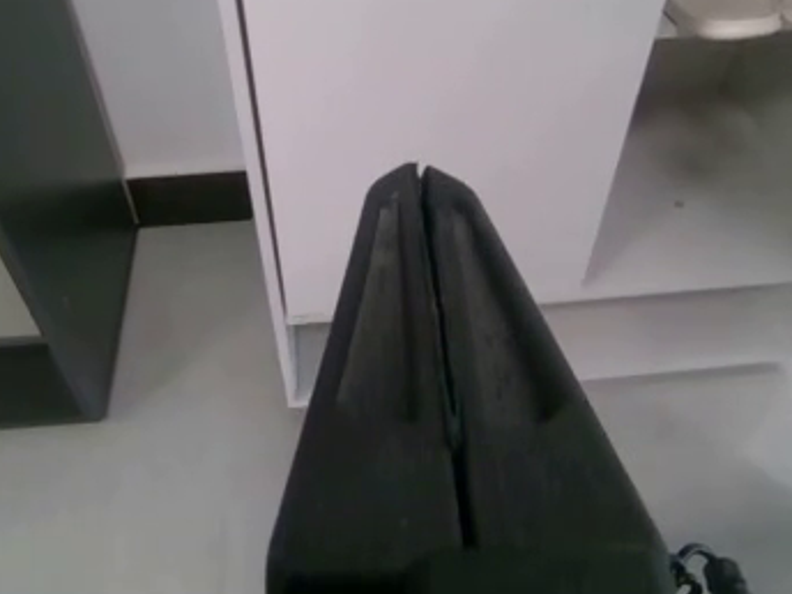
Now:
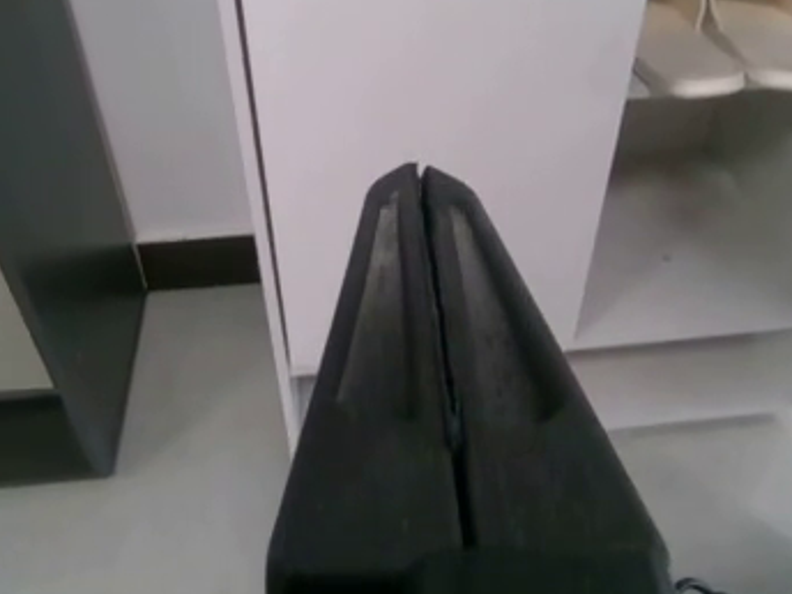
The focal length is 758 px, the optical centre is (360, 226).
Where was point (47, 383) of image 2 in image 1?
[33, 331]
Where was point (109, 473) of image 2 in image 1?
[101, 416]
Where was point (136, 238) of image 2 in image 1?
[126, 173]
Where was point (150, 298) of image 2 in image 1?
[141, 234]
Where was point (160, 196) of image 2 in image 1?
[151, 133]
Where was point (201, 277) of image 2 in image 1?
[194, 212]
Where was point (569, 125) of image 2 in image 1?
[592, 70]
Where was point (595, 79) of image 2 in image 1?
[623, 21]
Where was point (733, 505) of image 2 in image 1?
[733, 454]
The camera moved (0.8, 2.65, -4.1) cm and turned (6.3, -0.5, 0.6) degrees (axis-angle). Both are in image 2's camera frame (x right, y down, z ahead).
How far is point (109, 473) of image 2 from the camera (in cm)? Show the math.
In image 1: (101, 416)
Lens distortion: small
With the camera's turn undone = (101, 416) rotated by (-6.3, 0.5, -0.6) degrees = (102, 510)
Disparity in y = 510 - 473 = 37 px
Pixels from centre = 510 - 226 = 284 px
Depth = (focal length * move down - pixels from centre * move ahead) / disparity = (758 * 2.65 - 284 * (-4.1)) / 37 = (2008.7 - (-1164.4)) / 37 = 3173.1 / 37 = 85.8 cm
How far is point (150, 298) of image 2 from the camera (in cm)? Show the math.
In image 1: (141, 234)
Lens distortion: small
With the camera's turn undone = (141, 234) rotated by (-6.3, 0.5, -0.6) degrees = (147, 320)
Disparity in y = 320 - 298 = 22 px
Pixels from centre = 320 - 226 = 94 px
Depth = (focal length * move down - pixels from centre * move ahead) / disparity = (758 * 2.65 - 94 * (-4.1)) / 22 = (2008.7 - (-385.4)) / 22 = 2394.1 / 22 = 108.8 cm
